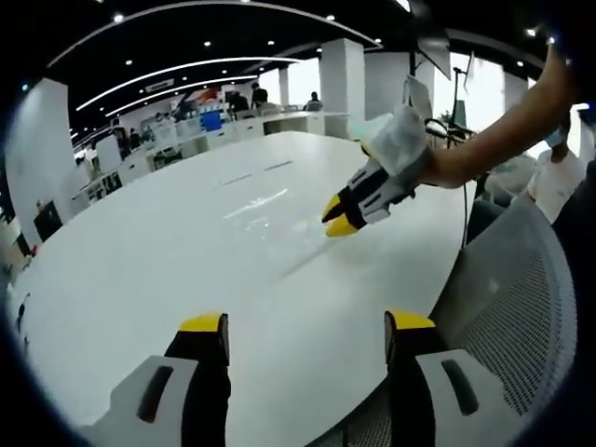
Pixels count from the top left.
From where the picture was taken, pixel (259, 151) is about 89.6 cm away.
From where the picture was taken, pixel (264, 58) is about 458.6 cm away.
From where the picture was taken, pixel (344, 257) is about 29.6 cm away.
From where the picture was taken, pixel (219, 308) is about 22.6 cm away.
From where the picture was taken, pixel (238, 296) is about 24.3 cm away.
